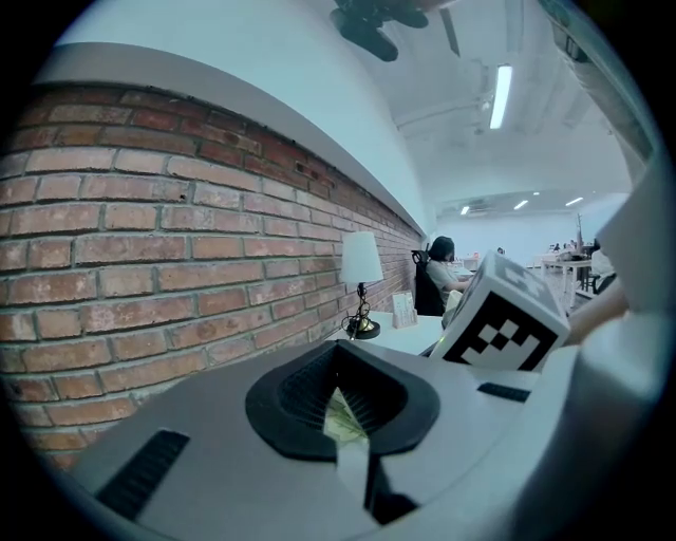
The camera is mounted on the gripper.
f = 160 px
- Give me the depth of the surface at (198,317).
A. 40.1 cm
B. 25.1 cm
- B.
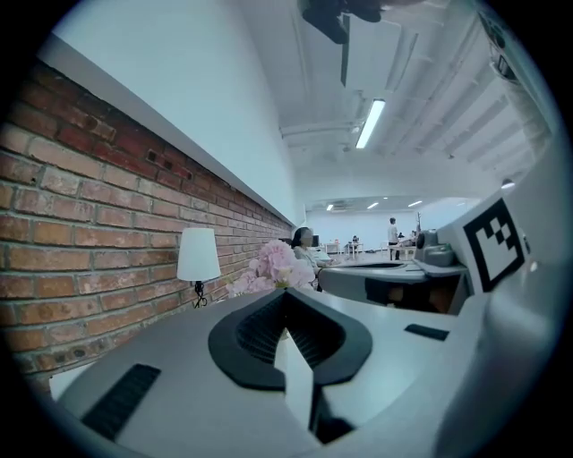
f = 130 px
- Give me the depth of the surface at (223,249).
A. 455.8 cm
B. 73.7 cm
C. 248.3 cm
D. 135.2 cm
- B.
